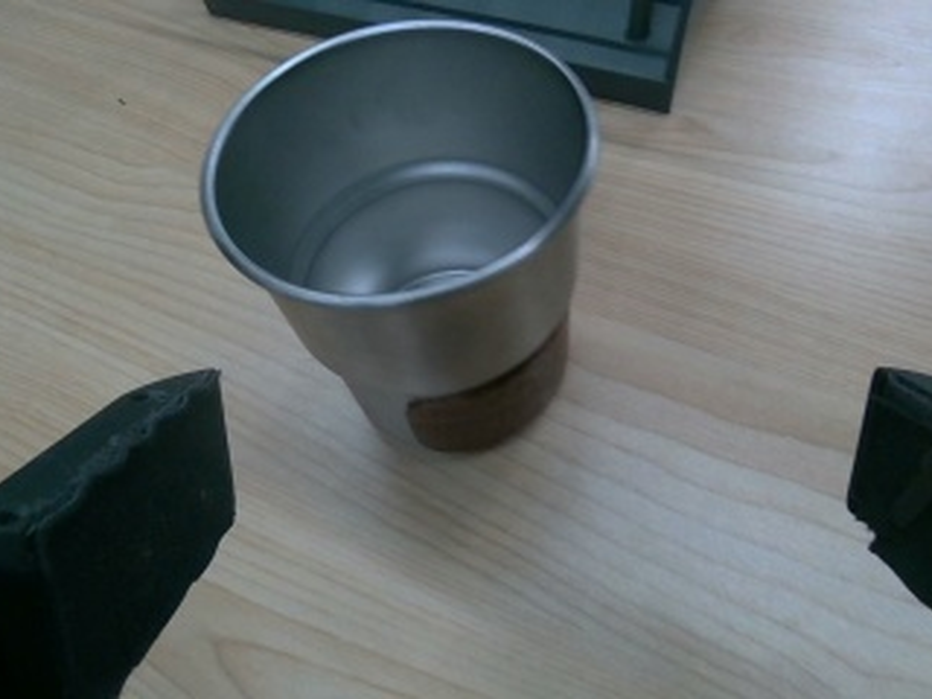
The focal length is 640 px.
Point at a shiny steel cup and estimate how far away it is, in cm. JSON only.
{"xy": [403, 155], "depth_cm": 16.8}
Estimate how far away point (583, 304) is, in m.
0.20
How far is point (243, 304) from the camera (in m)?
0.22
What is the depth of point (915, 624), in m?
0.15
